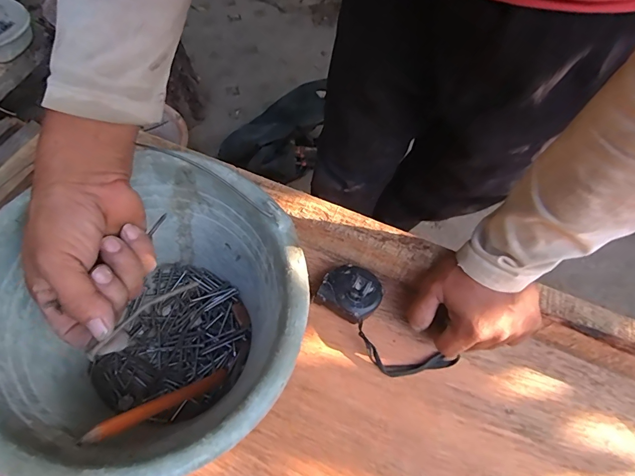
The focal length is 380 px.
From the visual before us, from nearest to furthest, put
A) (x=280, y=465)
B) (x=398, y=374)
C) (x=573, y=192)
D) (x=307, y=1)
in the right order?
1. (x=573, y=192)
2. (x=280, y=465)
3. (x=398, y=374)
4. (x=307, y=1)

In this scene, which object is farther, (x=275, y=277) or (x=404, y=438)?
(x=404, y=438)

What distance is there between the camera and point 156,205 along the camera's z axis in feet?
1.165

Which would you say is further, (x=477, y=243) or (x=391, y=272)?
(x=391, y=272)

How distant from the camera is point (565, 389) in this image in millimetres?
432

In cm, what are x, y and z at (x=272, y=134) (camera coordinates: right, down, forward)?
(-12.6, -28.7, 102.8)

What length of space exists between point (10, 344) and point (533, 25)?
522 millimetres

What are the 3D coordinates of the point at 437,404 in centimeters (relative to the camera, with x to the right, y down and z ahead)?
(12.5, 17.4, 40.9)

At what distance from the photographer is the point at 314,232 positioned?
446mm

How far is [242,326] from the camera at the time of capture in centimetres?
39.5

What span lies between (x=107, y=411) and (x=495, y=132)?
547 mm

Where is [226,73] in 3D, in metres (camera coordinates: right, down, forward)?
(-0.329, -0.588, 1.312)

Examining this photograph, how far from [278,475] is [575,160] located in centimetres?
36.4

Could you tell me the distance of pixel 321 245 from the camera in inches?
18.23

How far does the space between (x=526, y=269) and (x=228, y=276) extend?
0.295m

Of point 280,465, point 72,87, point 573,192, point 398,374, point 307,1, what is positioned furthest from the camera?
point 307,1

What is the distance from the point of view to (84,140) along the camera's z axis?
25.8 cm

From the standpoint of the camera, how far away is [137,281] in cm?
28.8

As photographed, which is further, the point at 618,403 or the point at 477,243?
the point at 618,403

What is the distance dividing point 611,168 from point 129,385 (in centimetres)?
44.4

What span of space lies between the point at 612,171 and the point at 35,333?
17.82 inches

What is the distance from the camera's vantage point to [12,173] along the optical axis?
41.2 centimetres

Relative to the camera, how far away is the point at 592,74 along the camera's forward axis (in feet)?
1.391
